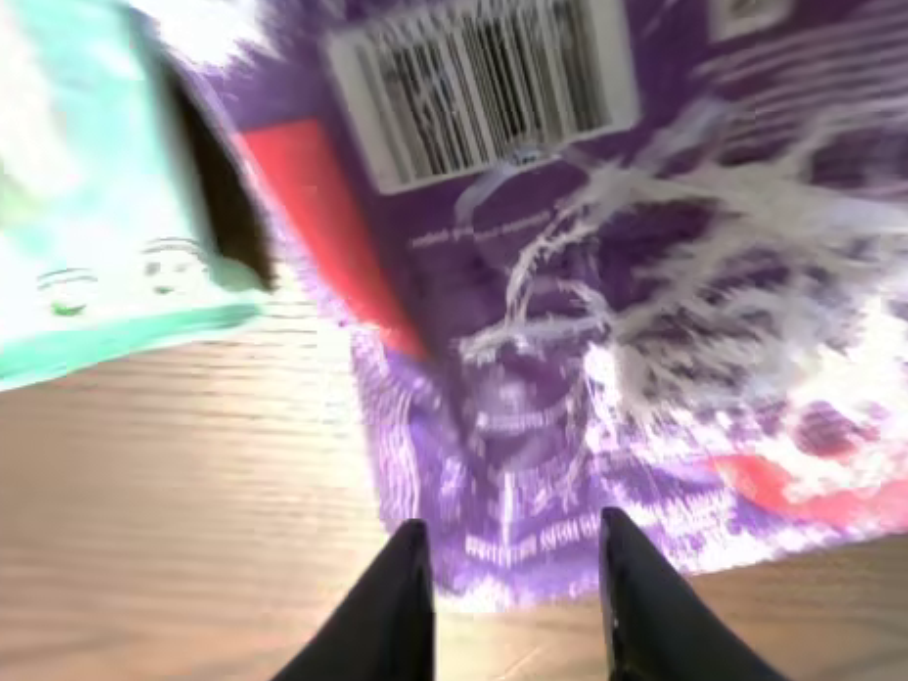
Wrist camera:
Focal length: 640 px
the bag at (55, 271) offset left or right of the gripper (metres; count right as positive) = -0.07
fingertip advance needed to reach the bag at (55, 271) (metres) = 0.02
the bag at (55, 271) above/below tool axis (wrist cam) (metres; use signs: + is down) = -0.04
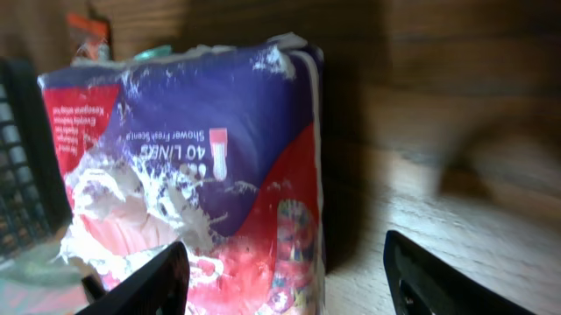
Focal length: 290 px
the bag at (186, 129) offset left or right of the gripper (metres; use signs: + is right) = -0.03
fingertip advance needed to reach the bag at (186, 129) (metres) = 0.02
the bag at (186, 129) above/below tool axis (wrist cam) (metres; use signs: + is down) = -0.04
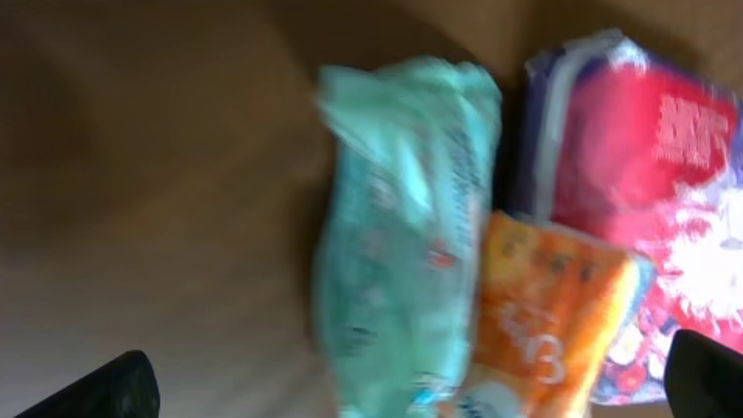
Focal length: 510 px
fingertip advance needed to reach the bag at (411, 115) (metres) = 0.06
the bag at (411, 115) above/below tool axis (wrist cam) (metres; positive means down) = -0.03
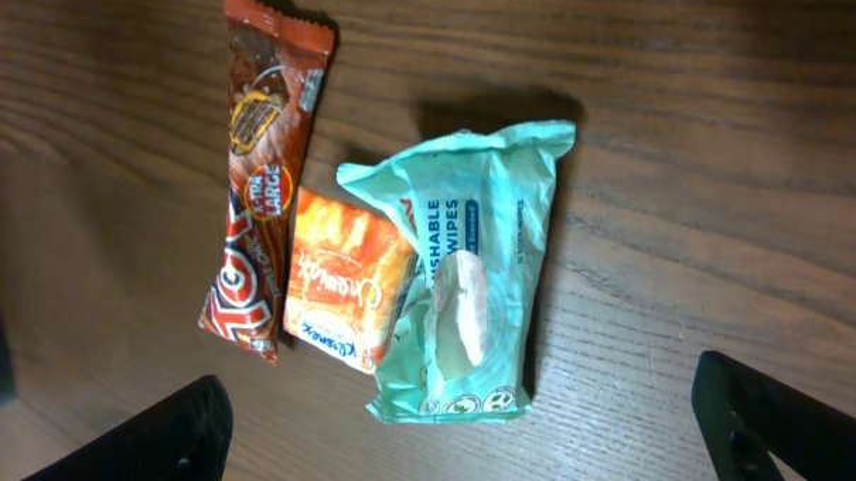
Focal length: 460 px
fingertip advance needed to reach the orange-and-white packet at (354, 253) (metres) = 0.09
